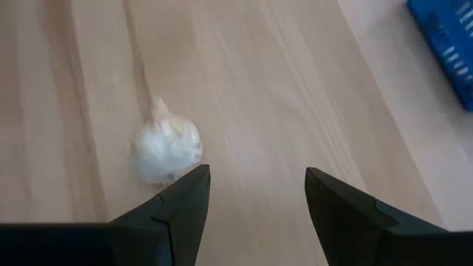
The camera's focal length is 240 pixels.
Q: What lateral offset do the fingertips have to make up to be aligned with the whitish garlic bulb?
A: Roughly 5.1 cm to the left.
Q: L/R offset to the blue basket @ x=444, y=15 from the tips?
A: It comes to 16.0 cm to the right.
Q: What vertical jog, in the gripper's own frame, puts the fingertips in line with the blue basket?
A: Roughly 7.8 cm up.
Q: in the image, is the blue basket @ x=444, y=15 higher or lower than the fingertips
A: In the image, the blue basket @ x=444, y=15 appears higher than the fingertips.
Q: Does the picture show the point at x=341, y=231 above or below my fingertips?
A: The point at x=341, y=231 appears below the fingertips in the picture.
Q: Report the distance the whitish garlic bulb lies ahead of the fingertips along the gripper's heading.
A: Looks like 3.2 cm.
